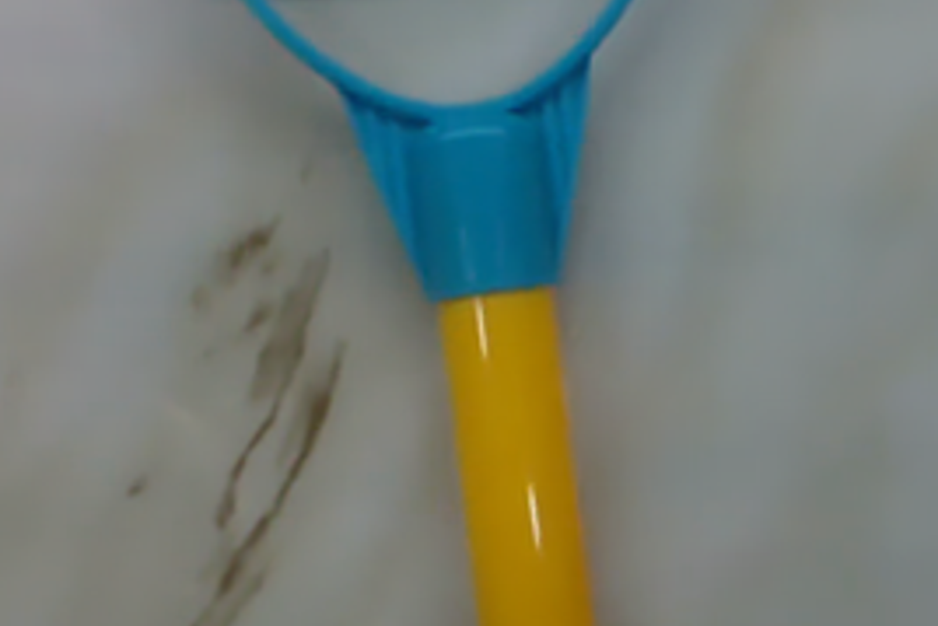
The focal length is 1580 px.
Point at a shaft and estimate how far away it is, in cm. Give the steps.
Position in the image: (526, 505)
Opposite edges: (468, 532), (579, 519)
Size in pixels = sqrt((579 - 468)^2 + (532 - 519)^2) = 112 px
Physical size: about 1.7 cm
Distance from the camera = focal length * physical size / size in pixels = 1580 * 1.7 / 112 = 24.0 cm
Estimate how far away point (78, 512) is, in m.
0.26
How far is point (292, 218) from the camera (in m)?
0.26
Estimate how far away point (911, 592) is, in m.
0.26
